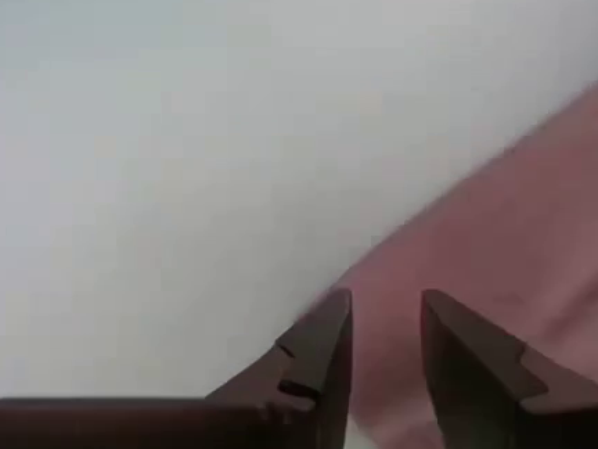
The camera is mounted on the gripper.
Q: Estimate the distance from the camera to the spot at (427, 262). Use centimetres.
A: 17.3 cm
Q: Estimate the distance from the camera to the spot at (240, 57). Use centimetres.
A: 20.5 cm
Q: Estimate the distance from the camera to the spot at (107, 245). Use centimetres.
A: 19.0 cm
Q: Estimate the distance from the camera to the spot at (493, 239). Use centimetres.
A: 17.2 cm
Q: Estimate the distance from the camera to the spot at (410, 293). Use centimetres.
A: 17.1 cm
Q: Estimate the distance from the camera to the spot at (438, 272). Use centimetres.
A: 17.2 cm
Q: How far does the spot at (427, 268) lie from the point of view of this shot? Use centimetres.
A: 17.3 cm
